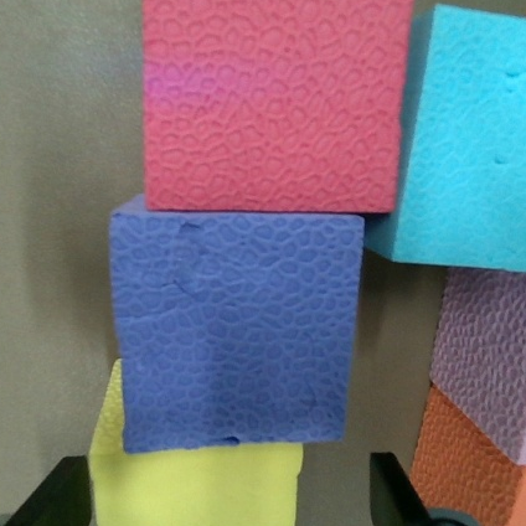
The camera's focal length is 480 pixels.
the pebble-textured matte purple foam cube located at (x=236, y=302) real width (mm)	55
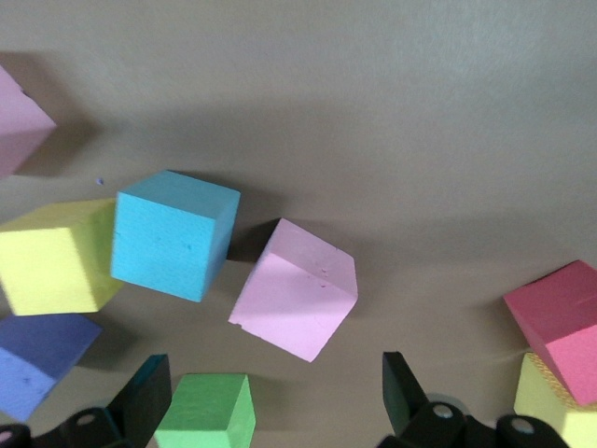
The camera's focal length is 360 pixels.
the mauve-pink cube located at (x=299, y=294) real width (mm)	64
